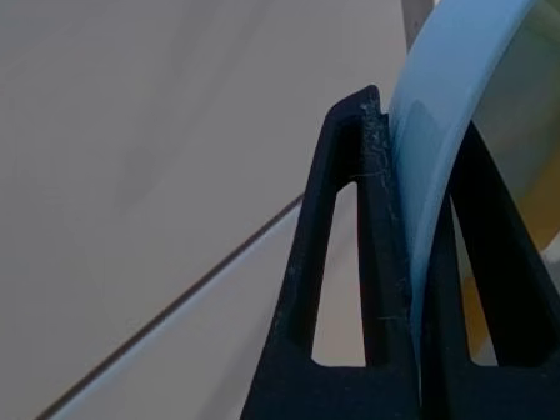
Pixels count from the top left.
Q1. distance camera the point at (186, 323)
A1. The depth of the point at (186, 323) is 31.0 cm.

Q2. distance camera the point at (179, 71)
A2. The depth of the point at (179, 71) is 29.8 cm.

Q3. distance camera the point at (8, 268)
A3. The depth of the point at (8, 268) is 23.3 cm.

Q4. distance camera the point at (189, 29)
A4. The depth of the point at (189, 29) is 30.1 cm.

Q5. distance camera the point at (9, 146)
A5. The depth of the point at (9, 146) is 23.1 cm.

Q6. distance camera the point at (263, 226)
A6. The depth of the point at (263, 226) is 35.8 cm.

